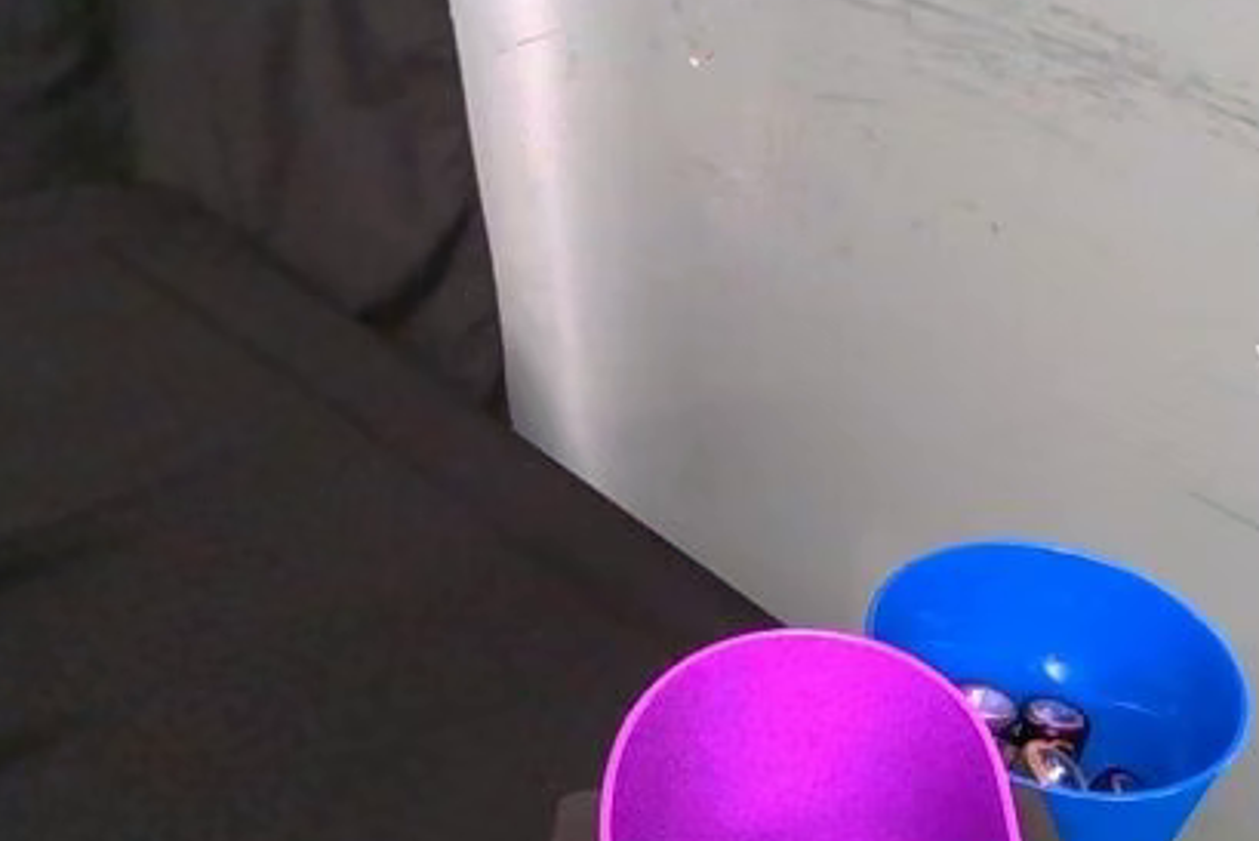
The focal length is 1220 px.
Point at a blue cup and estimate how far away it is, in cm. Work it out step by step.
Location: (1032, 620)
Endpoints: (973, 542), (1186, 817)
Size in the image = sqrt((1186 - 973)**2 + (817 - 542)**2) = 348 px
Physical size ~ 6.3 cm
Depth = focal length * physical size / size in the image = 1220 * 6.3 / 348 = 22.1 cm
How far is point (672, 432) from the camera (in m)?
0.985
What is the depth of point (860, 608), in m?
0.889
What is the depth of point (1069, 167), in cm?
61.3
